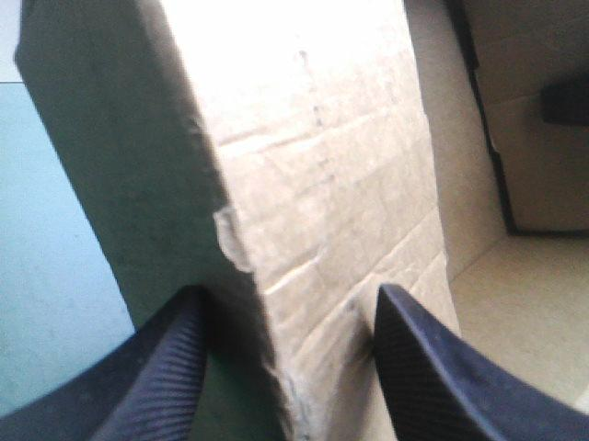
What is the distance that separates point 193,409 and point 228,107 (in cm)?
6.9

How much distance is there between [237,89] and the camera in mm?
100

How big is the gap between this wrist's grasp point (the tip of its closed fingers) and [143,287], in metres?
0.051

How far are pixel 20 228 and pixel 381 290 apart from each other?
318 millimetres

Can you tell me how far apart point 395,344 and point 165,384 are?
1.92 inches

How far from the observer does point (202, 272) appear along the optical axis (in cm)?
10.9

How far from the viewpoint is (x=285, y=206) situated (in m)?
0.108

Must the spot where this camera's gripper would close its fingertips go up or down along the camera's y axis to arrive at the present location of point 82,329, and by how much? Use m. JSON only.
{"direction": "down", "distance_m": 0.058}

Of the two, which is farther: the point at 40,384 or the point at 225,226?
the point at 40,384

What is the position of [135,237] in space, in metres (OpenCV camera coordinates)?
(-0.044, 0.011, 0.130)

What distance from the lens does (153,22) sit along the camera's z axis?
8.8 cm

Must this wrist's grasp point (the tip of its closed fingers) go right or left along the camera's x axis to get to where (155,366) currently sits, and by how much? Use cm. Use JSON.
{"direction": "left", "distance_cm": 2.5}

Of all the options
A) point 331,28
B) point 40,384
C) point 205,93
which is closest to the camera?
point 205,93

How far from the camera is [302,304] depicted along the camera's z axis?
0.109 meters

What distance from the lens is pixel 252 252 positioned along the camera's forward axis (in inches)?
3.87

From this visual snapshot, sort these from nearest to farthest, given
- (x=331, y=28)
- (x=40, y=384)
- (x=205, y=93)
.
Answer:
(x=205, y=93) < (x=331, y=28) < (x=40, y=384)

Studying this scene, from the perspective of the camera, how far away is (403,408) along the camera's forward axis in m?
0.096

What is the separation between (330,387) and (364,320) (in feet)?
0.073

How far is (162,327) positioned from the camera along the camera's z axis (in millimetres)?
91

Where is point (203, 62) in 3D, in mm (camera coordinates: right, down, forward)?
(-18, -28, 93)

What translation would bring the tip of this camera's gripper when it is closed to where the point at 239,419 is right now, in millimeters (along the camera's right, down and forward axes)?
(-15, 28, 2)

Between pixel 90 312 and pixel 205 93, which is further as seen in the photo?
pixel 90 312

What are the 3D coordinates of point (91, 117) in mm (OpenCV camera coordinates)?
(-53, -21, 122)

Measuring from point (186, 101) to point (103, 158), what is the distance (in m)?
0.047

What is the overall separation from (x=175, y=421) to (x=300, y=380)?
0.097 feet

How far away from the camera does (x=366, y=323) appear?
0.425 feet
